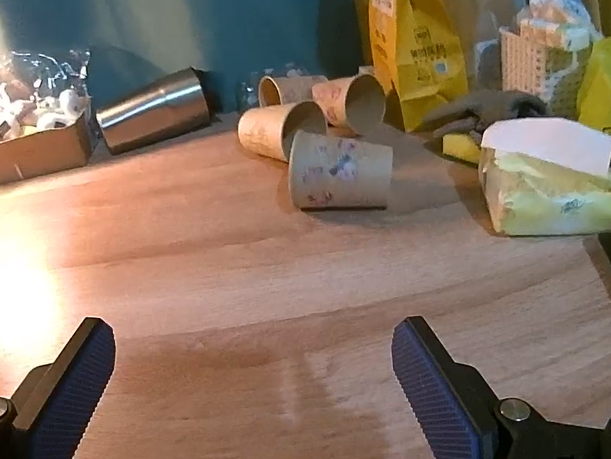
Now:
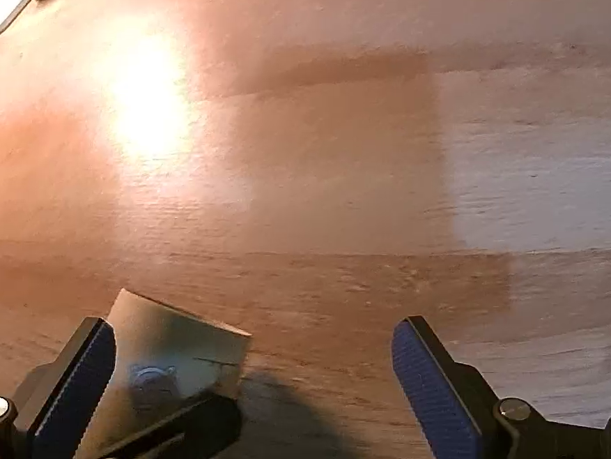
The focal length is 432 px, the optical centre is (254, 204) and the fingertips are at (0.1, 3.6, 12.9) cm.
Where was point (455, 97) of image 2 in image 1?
[228, 257]
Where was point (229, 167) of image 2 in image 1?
[81, 301]
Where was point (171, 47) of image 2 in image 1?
[53, 237]
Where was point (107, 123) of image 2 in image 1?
[2, 276]
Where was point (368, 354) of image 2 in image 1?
[166, 383]
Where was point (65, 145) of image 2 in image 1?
out of view
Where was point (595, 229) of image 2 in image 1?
[316, 303]
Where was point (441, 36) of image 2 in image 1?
[225, 228]
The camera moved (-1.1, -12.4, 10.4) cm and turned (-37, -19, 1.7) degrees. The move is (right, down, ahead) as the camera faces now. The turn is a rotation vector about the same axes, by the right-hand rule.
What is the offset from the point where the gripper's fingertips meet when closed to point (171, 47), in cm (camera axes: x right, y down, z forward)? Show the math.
Same point in image 1: (53, 237)
Lens distortion: too large to triangulate
Estimated depth ≈ 29.7 cm
Right of the camera ≈ -6.1 cm
Down from the camera ≈ -11.4 cm
From the fingertips = (right, down, depth) − fingertips = (-6.1, -11.4, 29.7) − (0.1, 3.6, 12.9) = (-6.2, -15.0, 16.8) cm
Would the fingertips close on that exact spot? no
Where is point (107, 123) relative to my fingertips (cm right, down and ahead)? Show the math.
Same point in image 1: (2, 276)
Lens distortion: too large to triangulate
Estimated depth ≈ 29.1 cm
Right of the camera ≈ -10.5 cm
Down from the camera ≈ -5.8 cm
From the fingertips = (right, down, depth) − fingertips = (-10.5, -5.8, 29.1) − (0.1, 3.6, 12.9) = (-10.6, -9.4, 16.2) cm
Would the fingertips close on that exact spot? no
